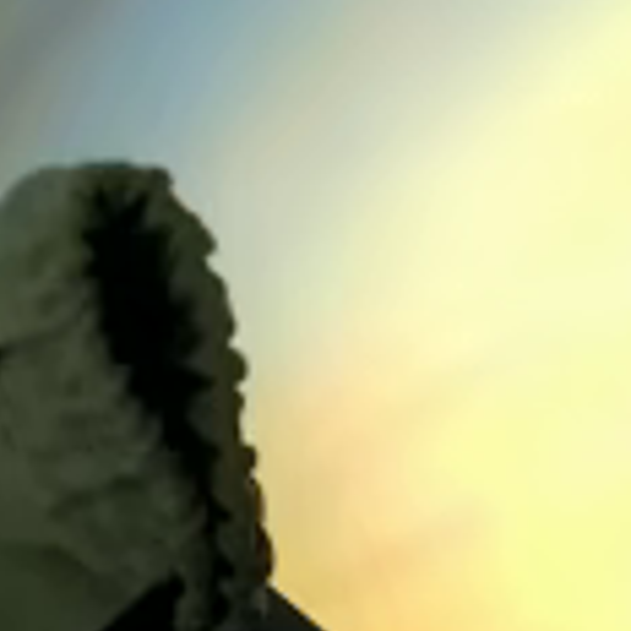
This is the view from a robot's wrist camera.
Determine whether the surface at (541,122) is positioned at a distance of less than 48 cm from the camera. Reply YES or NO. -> YES
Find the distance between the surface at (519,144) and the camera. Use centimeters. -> 24.8
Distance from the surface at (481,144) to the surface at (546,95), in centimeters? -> 1.5
